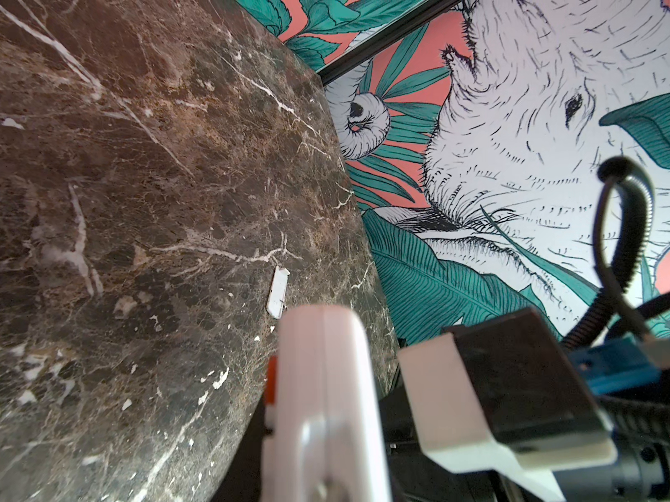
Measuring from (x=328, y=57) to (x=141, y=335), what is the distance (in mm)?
761

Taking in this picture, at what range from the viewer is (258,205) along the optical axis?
35.3cm

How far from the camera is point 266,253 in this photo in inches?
13.55

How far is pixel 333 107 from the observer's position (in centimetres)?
80.0

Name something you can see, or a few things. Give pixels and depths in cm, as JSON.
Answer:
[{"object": "cover", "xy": [278, 291], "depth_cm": 34.3}]

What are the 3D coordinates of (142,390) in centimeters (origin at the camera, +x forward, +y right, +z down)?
(18.3, -13.3, 9.0)

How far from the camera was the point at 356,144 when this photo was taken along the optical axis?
31.22 inches

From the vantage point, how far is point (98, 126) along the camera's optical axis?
0.628ft

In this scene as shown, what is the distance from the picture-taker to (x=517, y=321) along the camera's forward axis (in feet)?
0.29

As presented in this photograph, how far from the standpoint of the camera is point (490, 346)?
0.09 meters

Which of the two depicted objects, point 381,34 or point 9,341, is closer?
point 9,341

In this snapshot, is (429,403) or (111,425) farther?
(111,425)

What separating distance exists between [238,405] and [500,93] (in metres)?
0.77

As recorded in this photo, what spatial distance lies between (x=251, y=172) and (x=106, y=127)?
17.1 cm

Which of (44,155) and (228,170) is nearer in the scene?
(44,155)

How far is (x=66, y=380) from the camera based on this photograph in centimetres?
14.7

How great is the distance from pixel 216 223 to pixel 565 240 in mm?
732

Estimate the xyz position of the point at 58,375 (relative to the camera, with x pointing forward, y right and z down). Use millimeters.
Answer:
(145, -156, 66)
